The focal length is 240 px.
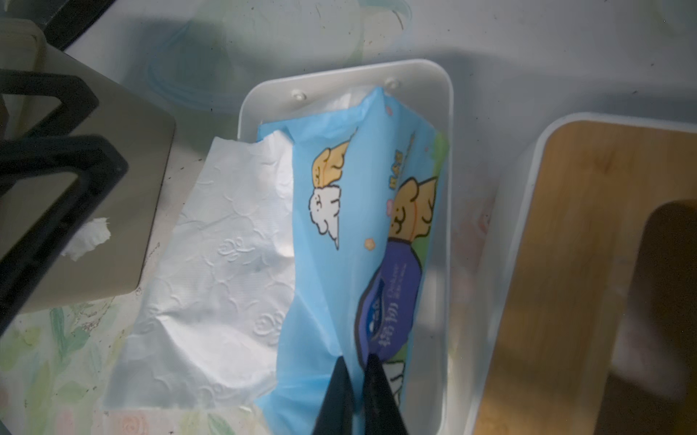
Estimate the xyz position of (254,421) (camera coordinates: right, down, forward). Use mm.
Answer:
(-79, 148, 198)

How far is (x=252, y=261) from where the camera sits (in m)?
0.131

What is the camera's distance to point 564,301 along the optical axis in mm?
105

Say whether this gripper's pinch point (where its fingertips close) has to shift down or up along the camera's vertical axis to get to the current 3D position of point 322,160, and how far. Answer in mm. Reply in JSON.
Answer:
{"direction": "up", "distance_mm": 79}

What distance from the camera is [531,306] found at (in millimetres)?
107

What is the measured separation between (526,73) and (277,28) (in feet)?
0.702

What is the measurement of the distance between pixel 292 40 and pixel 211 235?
0.600 ft

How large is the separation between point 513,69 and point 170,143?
308mm

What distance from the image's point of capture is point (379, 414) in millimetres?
64

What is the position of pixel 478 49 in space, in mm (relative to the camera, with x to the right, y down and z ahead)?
(93, -121, 180)

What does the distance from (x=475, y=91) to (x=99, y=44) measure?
43.3cm

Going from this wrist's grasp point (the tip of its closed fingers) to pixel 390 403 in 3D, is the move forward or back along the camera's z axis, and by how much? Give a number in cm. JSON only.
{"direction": "back", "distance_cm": 2.7}

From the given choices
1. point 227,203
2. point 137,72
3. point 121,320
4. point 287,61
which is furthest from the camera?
point 137,72

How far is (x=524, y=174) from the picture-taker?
0.382 ft

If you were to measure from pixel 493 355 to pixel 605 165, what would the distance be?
91 millimetres

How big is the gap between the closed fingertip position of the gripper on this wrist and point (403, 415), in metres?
0.091

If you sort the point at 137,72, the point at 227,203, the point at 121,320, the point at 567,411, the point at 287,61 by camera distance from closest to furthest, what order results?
the point at 567,411
the point at 227,203
the point at 287,61
the point at 121,320
the point at 137,72

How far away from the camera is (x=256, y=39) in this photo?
0.776ft

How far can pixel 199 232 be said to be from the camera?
16.4 cm

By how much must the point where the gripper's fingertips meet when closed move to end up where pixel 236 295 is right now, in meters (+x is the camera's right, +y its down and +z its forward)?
(-0.061, -0.016, 0.032)

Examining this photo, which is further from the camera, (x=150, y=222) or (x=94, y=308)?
(x=94, y=308)

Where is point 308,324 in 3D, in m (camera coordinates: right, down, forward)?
(-0.020, 0.043, 0.112)

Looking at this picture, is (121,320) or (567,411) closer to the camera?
(567,411)

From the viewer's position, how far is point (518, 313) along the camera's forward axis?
108 millimetres

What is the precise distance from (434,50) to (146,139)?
0.841 ft

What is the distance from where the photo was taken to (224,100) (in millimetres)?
240

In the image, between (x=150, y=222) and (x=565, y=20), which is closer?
(x=565, y=20)
